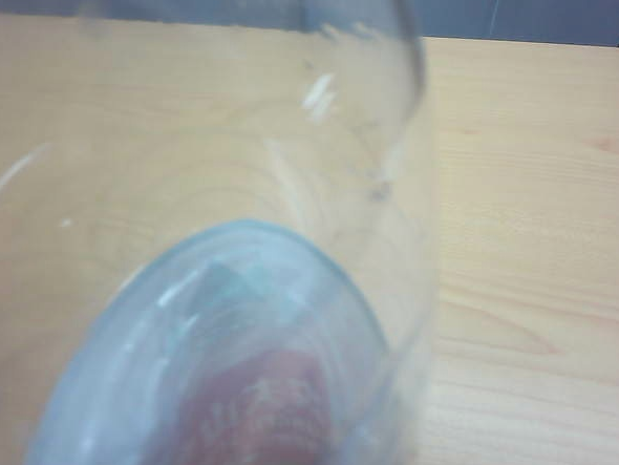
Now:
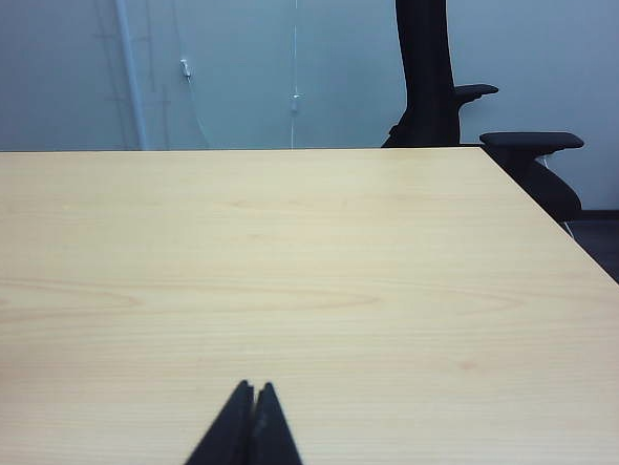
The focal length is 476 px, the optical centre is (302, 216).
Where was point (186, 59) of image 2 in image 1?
out of view
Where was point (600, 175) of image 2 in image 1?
out of view
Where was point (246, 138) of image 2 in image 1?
[432, 15]
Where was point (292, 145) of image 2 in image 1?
[490, 27]
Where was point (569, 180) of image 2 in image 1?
out of view
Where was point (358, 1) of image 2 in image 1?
out of view
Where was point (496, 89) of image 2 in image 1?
out of view
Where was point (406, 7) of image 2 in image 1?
out of view
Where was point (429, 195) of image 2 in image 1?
out of view
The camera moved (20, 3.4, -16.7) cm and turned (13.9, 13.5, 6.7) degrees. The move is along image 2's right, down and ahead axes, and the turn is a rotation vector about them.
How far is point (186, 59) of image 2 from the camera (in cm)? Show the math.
Match in image 1: out of view, so can't triangulate
Estimated depth: about 175.0 cm
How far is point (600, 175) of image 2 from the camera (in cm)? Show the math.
Match in image 1: out of view, so can't triangulate
Estimated depth: about 195.5 cm
